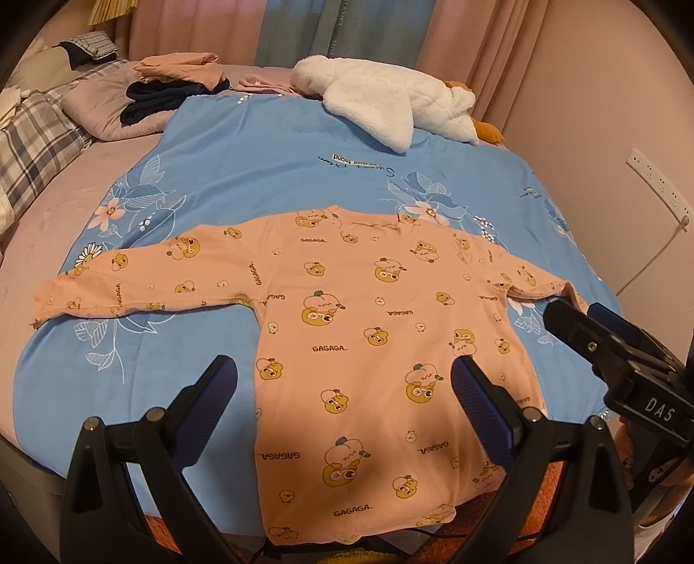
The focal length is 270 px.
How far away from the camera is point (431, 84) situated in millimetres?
576

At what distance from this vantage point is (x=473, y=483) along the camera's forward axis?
0.19 m

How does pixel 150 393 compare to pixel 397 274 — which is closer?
pixel 150 393

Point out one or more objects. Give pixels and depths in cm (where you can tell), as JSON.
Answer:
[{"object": "wall", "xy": [607, 109]}, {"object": "small peach long-sleeved shirt", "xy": [356, 330], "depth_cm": 28.4}, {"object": "blue blanket", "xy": [269, 174], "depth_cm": 44.0}]

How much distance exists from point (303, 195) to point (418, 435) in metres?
0.39

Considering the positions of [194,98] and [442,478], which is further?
[194,98]

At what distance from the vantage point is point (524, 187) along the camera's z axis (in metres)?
0.66

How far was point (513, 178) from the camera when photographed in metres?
0.67

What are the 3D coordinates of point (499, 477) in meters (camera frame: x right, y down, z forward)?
(0.165, 0.211, 0.196)

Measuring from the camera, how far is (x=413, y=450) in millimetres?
209

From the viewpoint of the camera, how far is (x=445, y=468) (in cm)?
20.1

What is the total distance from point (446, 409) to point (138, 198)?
56.0cm

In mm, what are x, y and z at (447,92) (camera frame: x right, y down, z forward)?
(298, -571, 604)

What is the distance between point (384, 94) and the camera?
1.787 ft

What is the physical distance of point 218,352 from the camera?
23.3 cm

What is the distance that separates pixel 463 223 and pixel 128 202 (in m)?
0.63

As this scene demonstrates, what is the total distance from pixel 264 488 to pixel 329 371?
12.8 centimetres

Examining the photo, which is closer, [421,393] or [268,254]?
[421,393]
